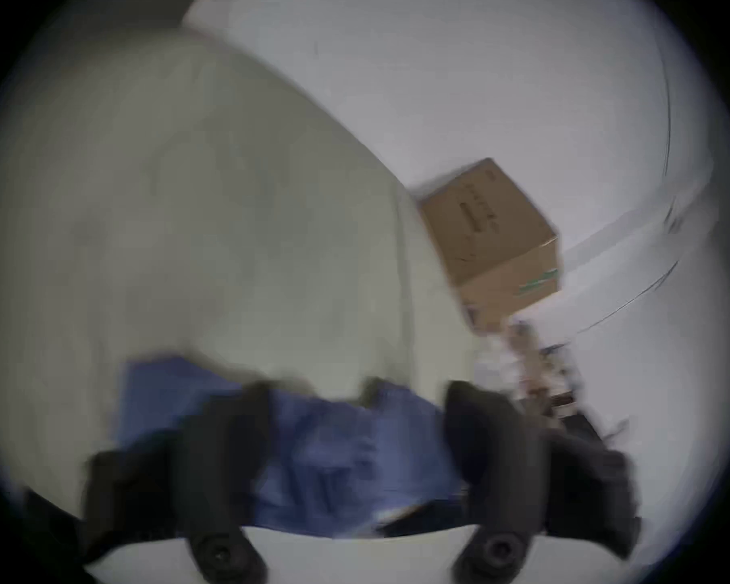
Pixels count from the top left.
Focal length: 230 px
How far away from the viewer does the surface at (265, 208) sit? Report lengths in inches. 11.3 inches
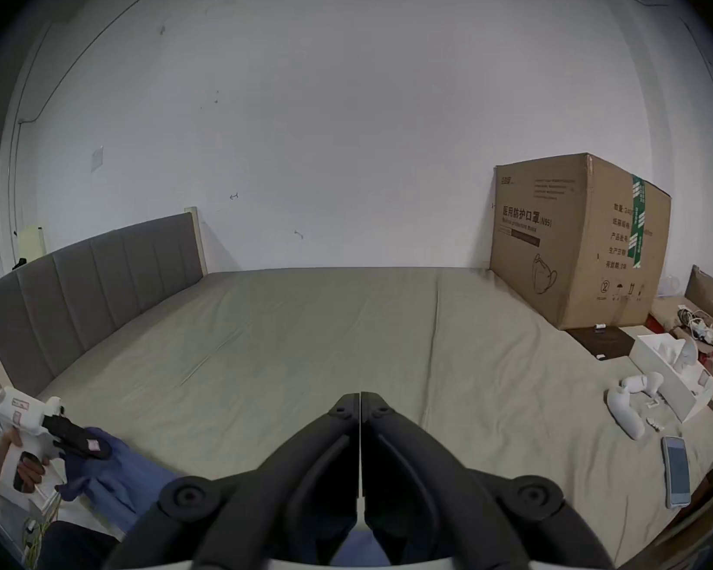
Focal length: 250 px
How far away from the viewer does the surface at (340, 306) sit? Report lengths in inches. 29.7 inches
